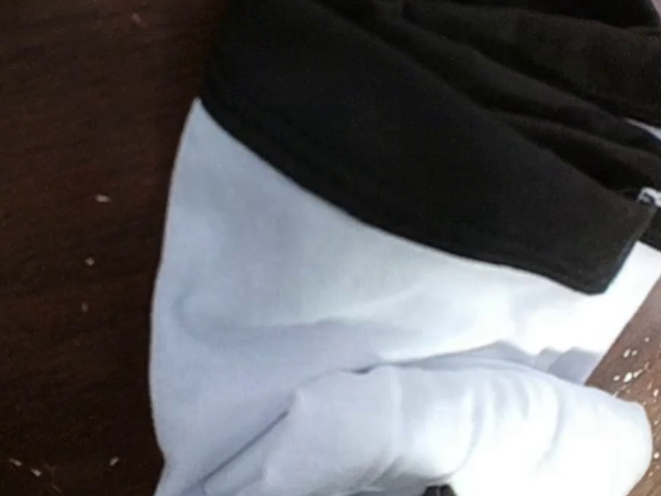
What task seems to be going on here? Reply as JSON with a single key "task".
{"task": "handling or folding clothes"}
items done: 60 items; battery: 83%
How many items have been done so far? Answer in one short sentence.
60 items have been done so far.
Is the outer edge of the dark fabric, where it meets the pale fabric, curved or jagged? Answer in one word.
Curved
So which is further, the spot at pixel 61,220 or the spot at pixel 515,425?
spot at pixel 515,425
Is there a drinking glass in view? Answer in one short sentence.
No, there is no drinking glass in view.
Find the distance between the spot at pixel 113,67 and the camera. Give it in cm. Number only.
6.3
